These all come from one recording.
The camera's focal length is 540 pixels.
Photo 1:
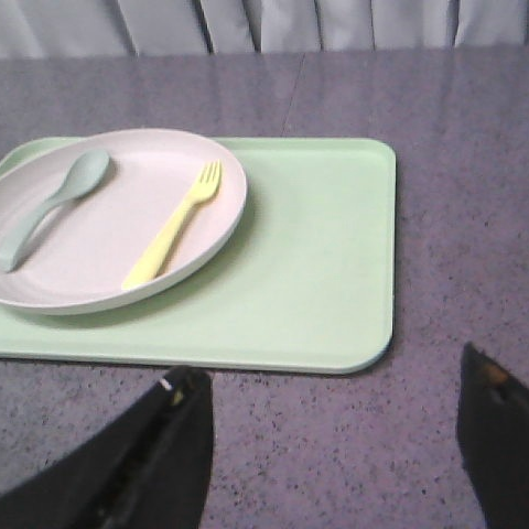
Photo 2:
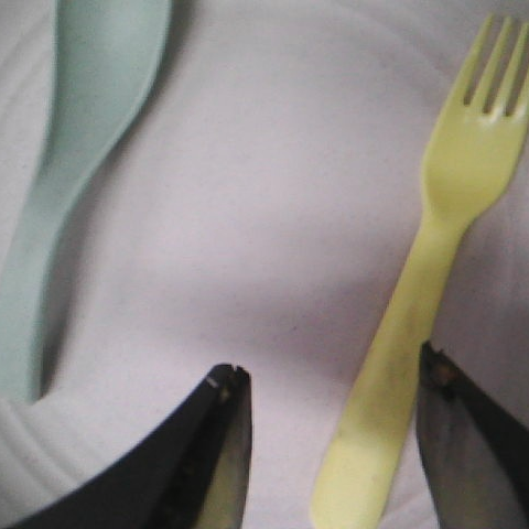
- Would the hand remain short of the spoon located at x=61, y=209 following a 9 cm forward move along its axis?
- no
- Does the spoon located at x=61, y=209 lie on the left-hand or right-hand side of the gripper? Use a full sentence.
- To bring the tool in line with the spoon located at x=61, y=209, nudge it left.
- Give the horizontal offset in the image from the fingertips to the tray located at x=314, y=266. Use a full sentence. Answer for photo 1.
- The left/right displacement of the tray located at x=314, y=266 relative to the tool tip is 1.0 cm to the left.
